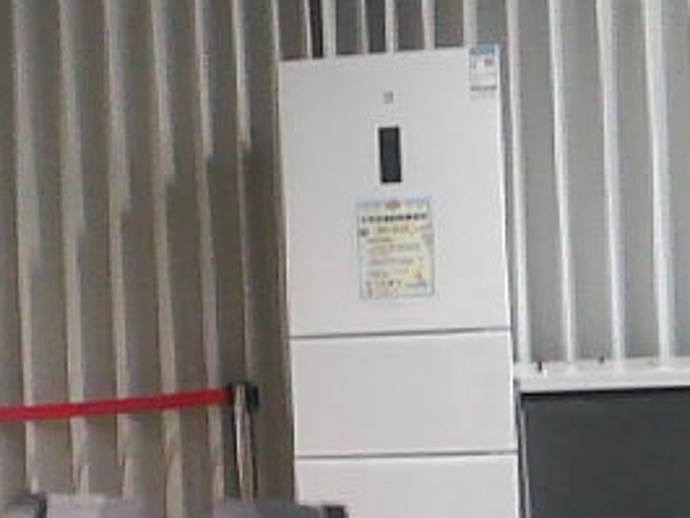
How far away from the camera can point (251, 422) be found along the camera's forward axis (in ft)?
13.355

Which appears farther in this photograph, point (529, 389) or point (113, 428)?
point (113, 428)

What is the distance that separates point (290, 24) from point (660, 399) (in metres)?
1.626

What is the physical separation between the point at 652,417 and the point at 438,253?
717mm

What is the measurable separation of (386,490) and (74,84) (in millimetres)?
1685

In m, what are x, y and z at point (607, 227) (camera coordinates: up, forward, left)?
(0.095, 4.151, -0.811)

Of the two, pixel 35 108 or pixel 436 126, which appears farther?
pixel 35 108

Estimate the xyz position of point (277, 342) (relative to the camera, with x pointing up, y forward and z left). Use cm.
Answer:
(-26.5, 406.6, 21.4)

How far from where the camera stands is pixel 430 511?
3401 millimetres

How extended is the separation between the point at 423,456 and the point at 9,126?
174.4 cm

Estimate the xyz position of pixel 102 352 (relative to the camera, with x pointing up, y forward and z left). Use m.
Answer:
(-0.304, 4.078, 0.782)

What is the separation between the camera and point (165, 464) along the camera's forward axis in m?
4.079

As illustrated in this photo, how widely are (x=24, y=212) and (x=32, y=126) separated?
0.281 m

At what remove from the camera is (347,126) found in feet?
11.214

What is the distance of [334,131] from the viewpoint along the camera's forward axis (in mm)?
3417

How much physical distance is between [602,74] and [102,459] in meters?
1.996

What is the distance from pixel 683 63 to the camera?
4172 mm

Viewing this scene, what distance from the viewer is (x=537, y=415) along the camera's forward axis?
3.500m

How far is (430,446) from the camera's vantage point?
11.155 ft

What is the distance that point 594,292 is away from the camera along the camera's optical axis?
4146 millimetres
